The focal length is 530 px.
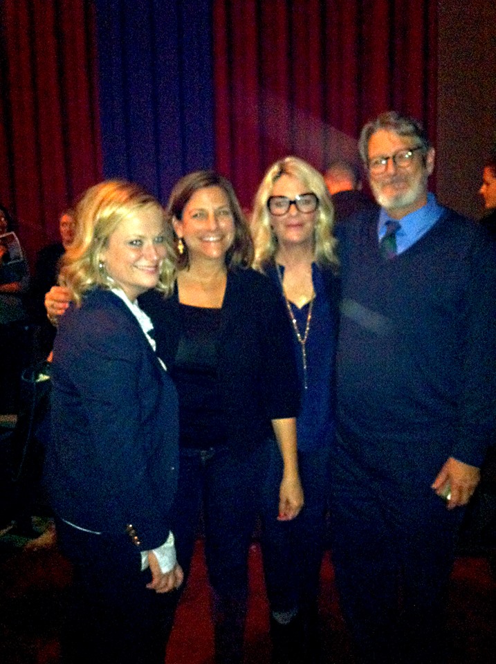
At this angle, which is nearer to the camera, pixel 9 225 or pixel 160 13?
pixel 9 225

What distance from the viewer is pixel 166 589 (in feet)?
4.11

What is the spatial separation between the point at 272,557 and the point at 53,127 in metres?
4.35

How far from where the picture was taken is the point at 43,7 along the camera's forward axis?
4621 millimetres

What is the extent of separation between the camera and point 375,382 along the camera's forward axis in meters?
1.56

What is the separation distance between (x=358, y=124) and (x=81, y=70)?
8.02ft

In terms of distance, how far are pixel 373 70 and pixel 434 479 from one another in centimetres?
386

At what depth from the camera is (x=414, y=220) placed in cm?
154

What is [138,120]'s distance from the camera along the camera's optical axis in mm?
4633

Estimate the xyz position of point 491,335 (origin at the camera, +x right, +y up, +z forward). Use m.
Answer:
(0.65, -0.01, 1.43)

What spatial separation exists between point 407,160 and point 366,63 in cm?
336

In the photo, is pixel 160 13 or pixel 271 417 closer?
pixel 271 417

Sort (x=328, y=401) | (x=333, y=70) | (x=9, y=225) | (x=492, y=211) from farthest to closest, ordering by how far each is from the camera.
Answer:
(x=333, y=70)
(x=9, y=225)
(x=492, y=211)
(x=328, y=401)

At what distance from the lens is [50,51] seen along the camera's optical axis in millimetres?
4641

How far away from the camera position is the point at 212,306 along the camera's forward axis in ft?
5.27

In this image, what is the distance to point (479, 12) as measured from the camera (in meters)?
4.09

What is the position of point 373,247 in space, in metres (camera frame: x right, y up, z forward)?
(0.38, 0.26, 1.61)

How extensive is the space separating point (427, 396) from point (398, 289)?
316mm

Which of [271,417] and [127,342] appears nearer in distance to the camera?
[127,342]

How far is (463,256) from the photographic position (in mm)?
1458

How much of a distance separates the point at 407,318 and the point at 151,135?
3783 mm

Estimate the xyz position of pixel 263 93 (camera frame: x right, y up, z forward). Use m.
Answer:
(0.13, 2.04, 4.54)

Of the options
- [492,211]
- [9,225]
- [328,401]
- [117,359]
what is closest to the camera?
[117,359]
